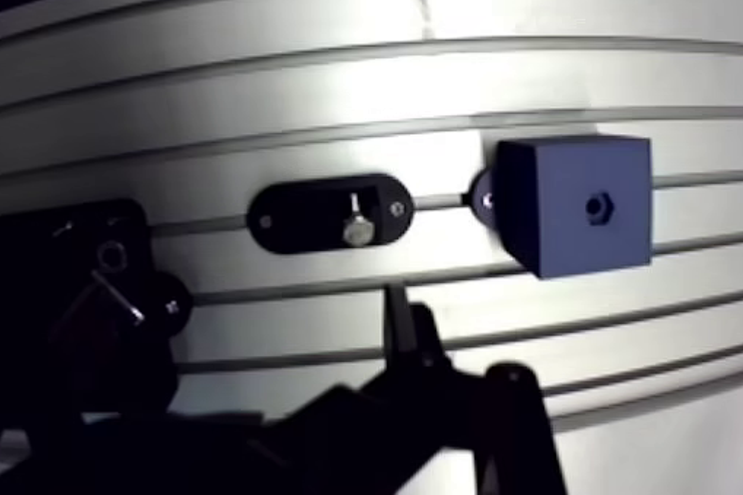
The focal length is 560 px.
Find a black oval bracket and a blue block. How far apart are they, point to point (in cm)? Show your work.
Black oval bracket: pixel (288, 219), depth ≈ 34.4 cm
Blue block: pixel (571, 181), depth ≈ 28.4 cm
Gap in the image plane ≈ 15.8 cm
Depth gap = 34.4 − 28.4 = 6.0 cm
Straight-line distance = √(gap in the image plane² + depth gap²) = √(15.8² + 6.0²) = 16.9 cm
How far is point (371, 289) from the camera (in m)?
0.37
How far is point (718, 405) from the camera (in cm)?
38.5
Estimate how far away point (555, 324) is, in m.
0.38
